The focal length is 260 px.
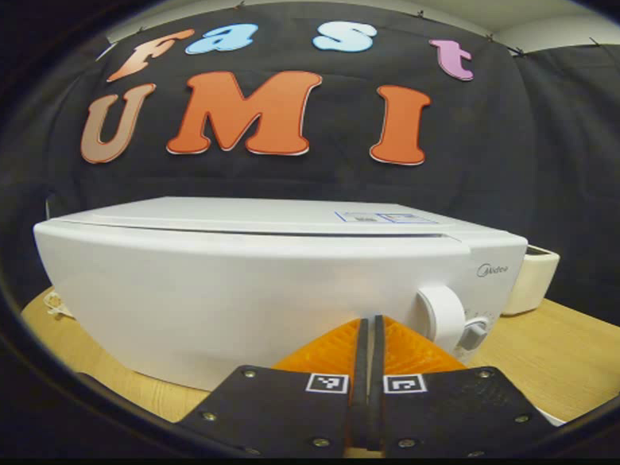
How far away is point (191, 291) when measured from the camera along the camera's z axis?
0.125m

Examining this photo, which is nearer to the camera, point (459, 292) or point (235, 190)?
point (459, 292)

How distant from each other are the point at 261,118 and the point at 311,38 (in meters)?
0.316

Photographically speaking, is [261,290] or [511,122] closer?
[261,290]

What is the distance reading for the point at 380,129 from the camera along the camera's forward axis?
1.921 feet

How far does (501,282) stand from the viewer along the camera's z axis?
14.2 cm

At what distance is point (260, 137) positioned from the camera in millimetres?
554

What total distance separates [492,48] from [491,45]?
22 millimetres

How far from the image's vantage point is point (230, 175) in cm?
57.1

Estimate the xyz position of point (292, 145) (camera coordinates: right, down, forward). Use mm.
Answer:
(-46, -228, 565)

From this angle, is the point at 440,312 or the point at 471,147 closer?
the point at 440,312

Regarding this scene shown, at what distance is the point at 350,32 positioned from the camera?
0.512 meters

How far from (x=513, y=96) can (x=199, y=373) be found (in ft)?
3.840

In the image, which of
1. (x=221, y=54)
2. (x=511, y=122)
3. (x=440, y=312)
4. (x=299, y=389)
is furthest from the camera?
(x=511, y=122)

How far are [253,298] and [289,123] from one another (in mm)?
539

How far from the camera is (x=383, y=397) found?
61 mm

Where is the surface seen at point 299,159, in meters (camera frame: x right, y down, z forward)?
(-0.030, -0.194, 0.576)

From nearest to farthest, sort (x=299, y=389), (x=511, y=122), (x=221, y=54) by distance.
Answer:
(x=299, y=389), (x=221, y=54), (x=511, y=122)

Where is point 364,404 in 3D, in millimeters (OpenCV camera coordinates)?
(14, 65, 65)

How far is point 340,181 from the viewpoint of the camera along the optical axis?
0.595 metres

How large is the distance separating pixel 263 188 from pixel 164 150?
30.2 cm

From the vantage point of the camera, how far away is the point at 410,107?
58.0 centimetres

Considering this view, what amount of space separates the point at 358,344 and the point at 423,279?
5.7cm
